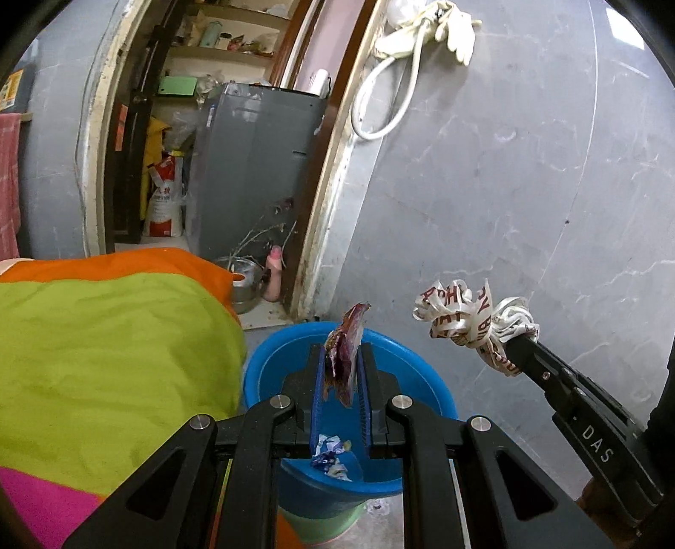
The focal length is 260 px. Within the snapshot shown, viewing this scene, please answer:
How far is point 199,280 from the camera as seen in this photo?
252 mm

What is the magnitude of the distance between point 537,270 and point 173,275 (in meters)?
0.593

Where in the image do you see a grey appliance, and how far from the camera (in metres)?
(256, 168), 0.969 metres

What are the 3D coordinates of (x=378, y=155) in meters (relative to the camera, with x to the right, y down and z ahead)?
(0.132, -0.386, 0.778)

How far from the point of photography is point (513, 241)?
0.454m

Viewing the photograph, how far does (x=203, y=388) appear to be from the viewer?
0.471 feet

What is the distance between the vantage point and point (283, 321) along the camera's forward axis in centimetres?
99.5

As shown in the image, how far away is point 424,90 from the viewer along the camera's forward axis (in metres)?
0.593

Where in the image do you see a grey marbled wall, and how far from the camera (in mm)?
[528,189], 411 mm

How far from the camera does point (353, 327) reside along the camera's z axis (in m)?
0.115

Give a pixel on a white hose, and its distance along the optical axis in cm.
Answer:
(392, 95), 67.6 cm

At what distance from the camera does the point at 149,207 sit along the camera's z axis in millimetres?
1198

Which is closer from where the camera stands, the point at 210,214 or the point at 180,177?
the point at 210,214

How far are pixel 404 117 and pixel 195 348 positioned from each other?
0.793m

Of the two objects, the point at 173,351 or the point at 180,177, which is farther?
the point at 180,177

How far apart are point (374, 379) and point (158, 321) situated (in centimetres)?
17.2

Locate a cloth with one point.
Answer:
(102,338)

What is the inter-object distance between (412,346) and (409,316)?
84 mm

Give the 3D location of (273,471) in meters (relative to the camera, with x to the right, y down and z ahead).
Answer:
(-0.015, 0.046, 0.047)

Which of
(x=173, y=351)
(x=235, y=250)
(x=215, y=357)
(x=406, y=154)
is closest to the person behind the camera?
(x=173, y=351)

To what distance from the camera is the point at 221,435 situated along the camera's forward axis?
60mm
